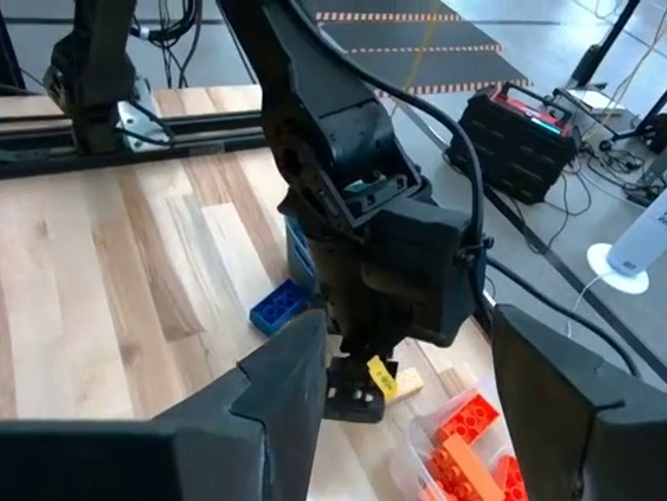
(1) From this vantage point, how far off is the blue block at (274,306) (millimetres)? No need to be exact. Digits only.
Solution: 515
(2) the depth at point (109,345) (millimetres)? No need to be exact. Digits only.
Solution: 463
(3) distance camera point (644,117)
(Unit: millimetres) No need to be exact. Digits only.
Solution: 3313
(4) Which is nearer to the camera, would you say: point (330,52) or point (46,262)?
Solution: point (330,52)
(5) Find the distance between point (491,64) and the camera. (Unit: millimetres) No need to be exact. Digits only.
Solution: 3317
